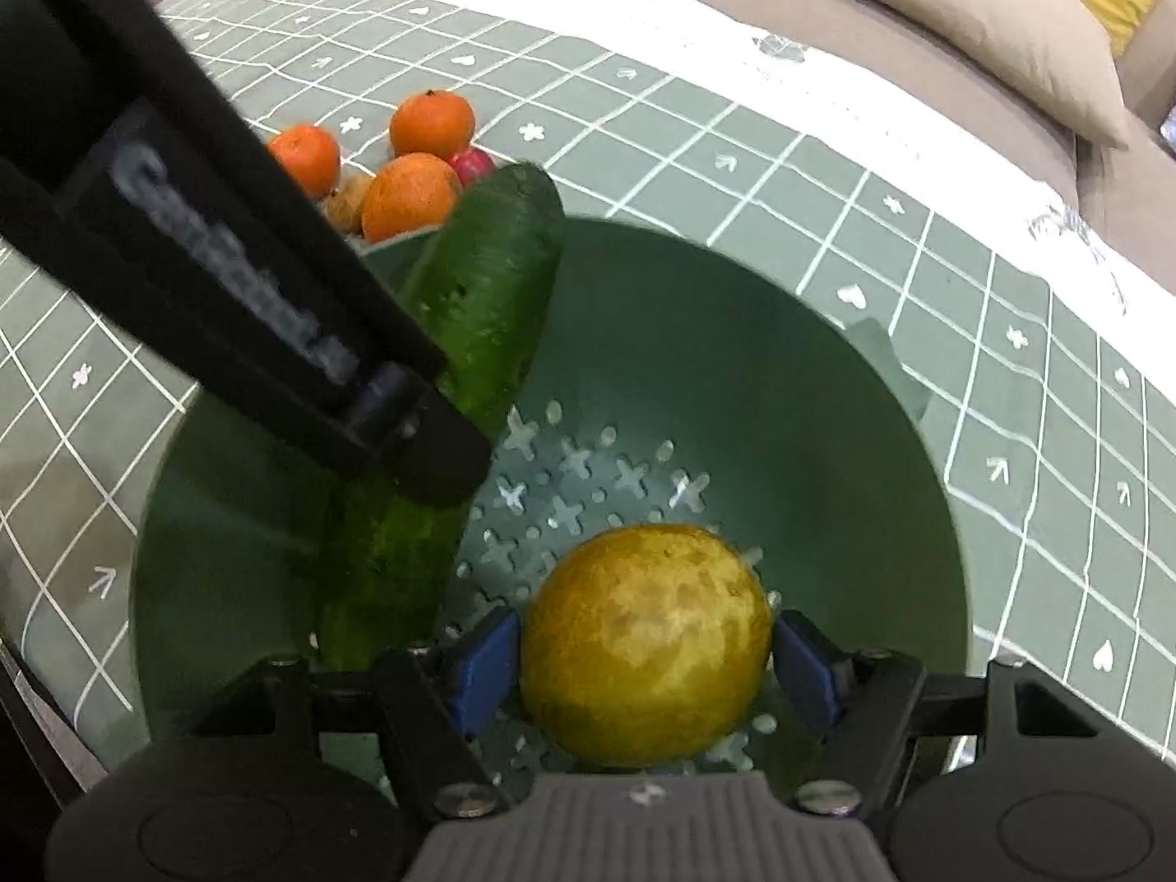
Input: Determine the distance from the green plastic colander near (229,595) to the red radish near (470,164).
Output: roughly 20.6 cm
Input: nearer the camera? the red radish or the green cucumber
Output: Looks like the green cucumber.
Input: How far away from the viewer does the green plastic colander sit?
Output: The depth is 13.1 cm.
